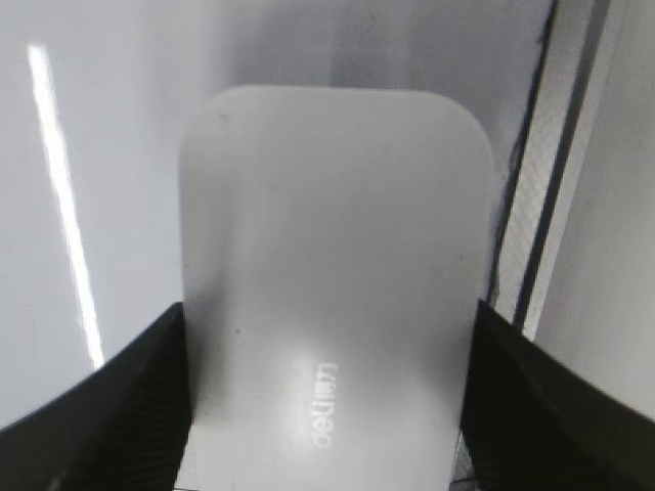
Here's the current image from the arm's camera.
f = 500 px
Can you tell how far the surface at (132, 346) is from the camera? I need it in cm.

Around 9.4 cm

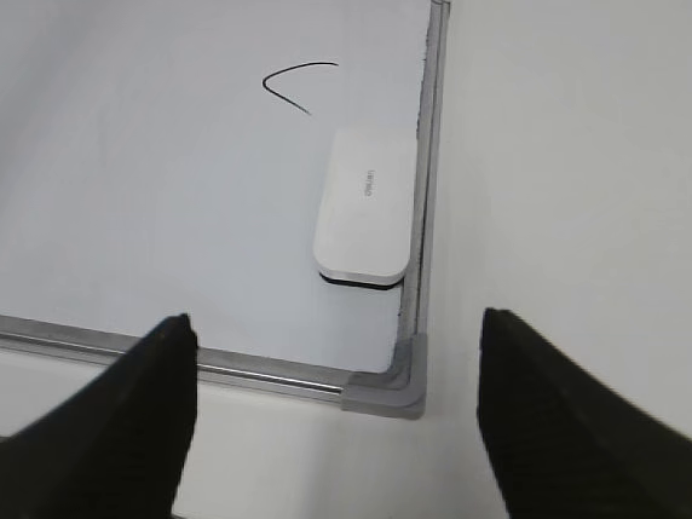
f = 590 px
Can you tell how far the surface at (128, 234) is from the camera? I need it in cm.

Around 41.4 cm

